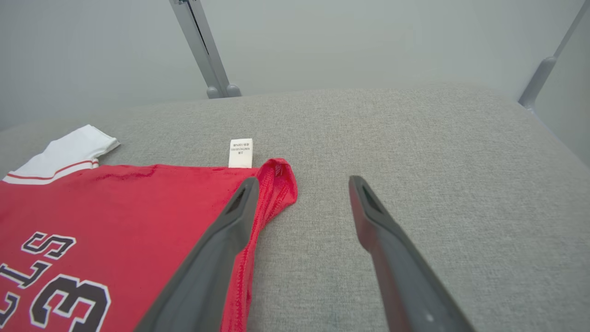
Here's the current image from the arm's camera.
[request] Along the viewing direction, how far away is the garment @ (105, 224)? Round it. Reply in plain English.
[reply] From the viewpoint of this photo, the garment @ (105, 224) is 23 centimeters away.
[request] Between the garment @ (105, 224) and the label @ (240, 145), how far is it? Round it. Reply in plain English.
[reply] Measured point to point, the label @ (240, 145) and the garment @ (105, 224) are 16 centimeters apart.
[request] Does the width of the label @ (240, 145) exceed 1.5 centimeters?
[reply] Yes.
